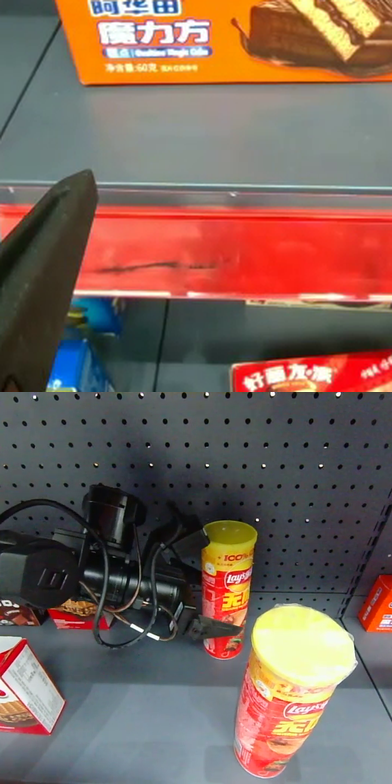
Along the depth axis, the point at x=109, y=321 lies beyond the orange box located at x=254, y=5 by 35.6 centimeters.
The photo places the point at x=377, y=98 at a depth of 21.9 centimeters.
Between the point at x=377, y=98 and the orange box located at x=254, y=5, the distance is 7.1 centimeters.
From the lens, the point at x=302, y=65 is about 22.4 centimeters away.
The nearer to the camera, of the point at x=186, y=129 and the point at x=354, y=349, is the point at x=186, y=129.
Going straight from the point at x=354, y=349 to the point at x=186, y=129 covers 42.7 centimeters.
